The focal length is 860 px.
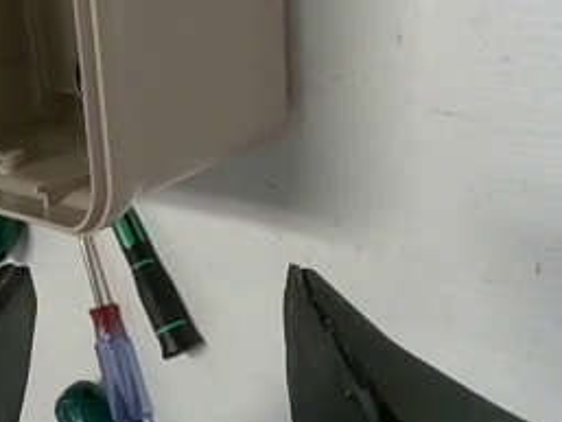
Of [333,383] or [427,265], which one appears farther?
[427,265]

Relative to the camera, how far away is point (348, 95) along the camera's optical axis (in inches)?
12.96

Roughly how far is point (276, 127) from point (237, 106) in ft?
0.106

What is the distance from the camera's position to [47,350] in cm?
53.7

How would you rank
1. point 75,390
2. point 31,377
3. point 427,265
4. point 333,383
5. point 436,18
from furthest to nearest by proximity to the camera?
point 31,377 → point 75,390 → point 427,265 → point 436,18 → point 333,383

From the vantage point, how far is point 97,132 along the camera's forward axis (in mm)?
258

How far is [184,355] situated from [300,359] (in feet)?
1.029

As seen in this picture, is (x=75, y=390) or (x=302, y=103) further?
(x=75, y=390)

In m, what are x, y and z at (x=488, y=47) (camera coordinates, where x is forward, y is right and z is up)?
(0.287, 0.067, 0.054)

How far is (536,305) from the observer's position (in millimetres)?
298

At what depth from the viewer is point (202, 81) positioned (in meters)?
0.294

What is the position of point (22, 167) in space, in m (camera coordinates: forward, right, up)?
(0.347, -0.107, 0.018)

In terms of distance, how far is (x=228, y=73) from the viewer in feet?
1.007

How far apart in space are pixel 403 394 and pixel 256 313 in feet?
0.997

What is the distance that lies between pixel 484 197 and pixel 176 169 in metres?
0.106

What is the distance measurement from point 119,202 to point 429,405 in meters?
0.192

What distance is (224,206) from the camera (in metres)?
0.391

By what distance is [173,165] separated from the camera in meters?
0.288

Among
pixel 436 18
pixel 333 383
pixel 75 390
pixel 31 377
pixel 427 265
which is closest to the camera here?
pixel 333 383

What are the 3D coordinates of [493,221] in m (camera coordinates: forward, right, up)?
(0.302, 0.072, -0.004)

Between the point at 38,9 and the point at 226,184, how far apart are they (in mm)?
145

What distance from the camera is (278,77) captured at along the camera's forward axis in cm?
33.3
